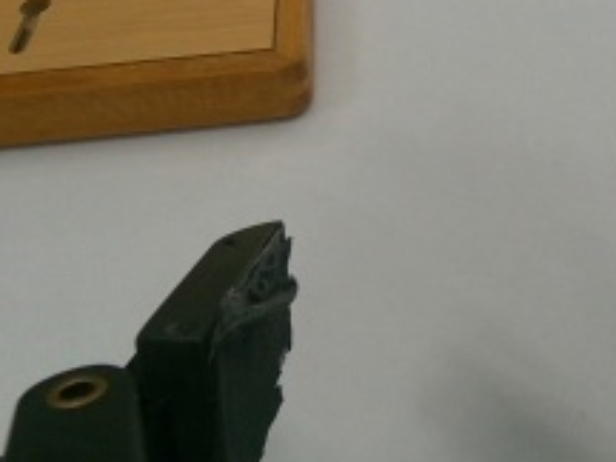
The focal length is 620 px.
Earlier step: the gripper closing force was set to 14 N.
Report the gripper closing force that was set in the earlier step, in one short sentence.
The gripper closing force was set to 14 N.

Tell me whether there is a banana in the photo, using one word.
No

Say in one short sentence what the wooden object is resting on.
The wooden object is resting on a white surface.

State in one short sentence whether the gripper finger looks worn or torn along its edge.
Yes, the gripper finger's edge looks worn and torn.

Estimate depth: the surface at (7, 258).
7.1 in

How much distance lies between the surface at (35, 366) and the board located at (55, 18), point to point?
4.3 in

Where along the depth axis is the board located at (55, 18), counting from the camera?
8.1 in

